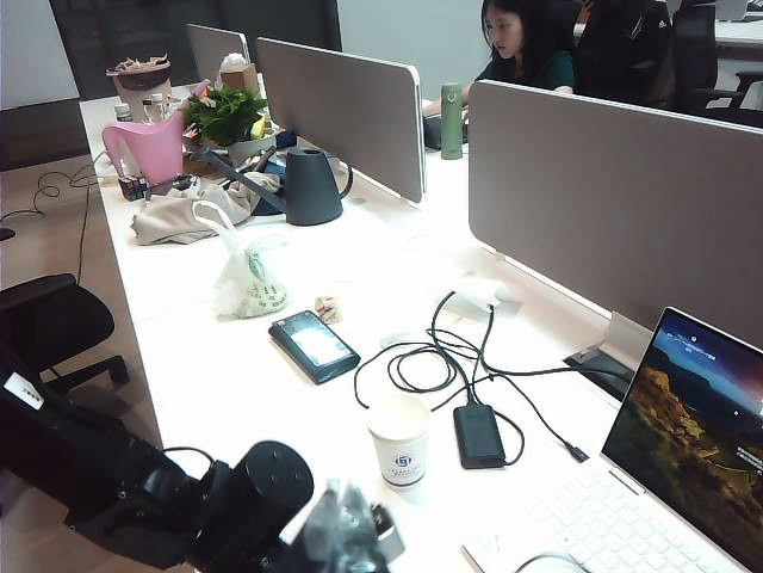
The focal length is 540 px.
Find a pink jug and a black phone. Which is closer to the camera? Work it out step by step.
Pink jug: at (155, 143), depth ≈ 152.9 cm
Black phone: at (303, 334), depth ≈ 89.9 cm
Compare the depths: 89.9 < 152.9
Closer to the camera: black phone
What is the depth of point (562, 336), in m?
0.880
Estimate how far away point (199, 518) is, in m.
0.406
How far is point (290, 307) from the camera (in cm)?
102.0
